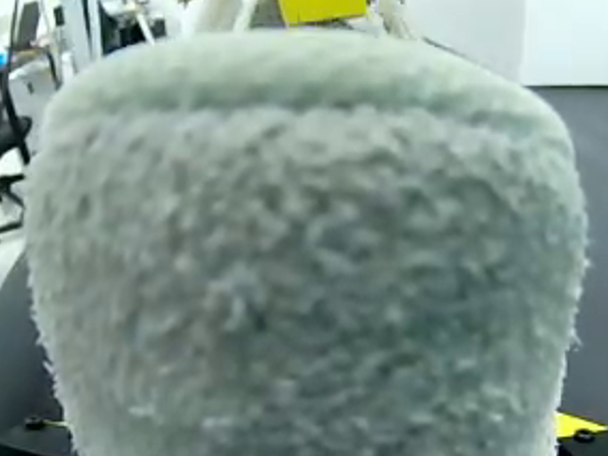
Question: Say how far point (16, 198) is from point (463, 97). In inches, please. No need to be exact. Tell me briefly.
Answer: The direct distance between point (16, 198) and point (463, 97) works out to 93 in.

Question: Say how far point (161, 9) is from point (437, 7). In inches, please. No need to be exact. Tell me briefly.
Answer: The direct distance between point (161, 9) and point (437, 7) works out to 161 in.

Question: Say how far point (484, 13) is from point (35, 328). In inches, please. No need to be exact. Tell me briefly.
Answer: The direct distance between point (484, 13) and point (35, 328) works out to 20 in.

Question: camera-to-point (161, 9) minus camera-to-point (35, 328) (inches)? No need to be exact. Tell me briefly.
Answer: The front-to-back separation from point (35, 328) back to point (161, 9) is 145 in.

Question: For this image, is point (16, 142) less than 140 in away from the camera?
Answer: yes

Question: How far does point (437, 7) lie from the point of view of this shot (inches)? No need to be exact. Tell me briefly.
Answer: The depth of point (437, 7) is 22 in.

